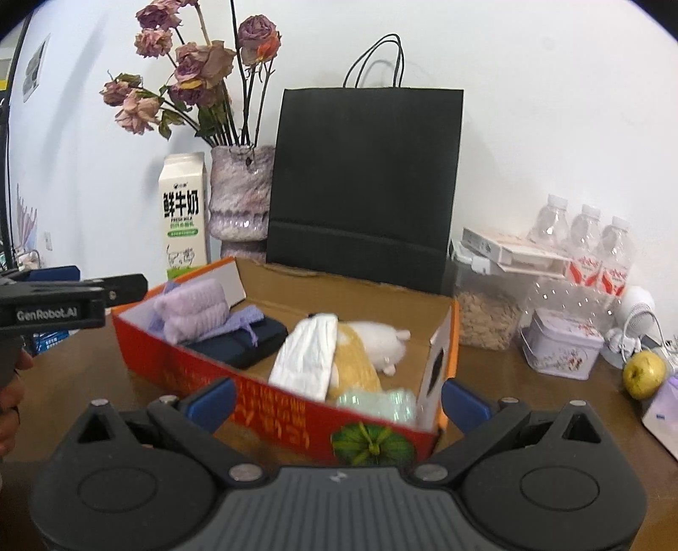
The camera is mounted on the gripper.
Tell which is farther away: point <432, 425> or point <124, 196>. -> point <124, 196>
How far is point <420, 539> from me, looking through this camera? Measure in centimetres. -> 3.8cm
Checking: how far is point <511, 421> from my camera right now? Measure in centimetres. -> 7.3cm
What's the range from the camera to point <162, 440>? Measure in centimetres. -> 7.2cm
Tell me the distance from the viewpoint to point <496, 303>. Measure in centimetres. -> 37.0cm
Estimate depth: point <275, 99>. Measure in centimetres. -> 46.3cm
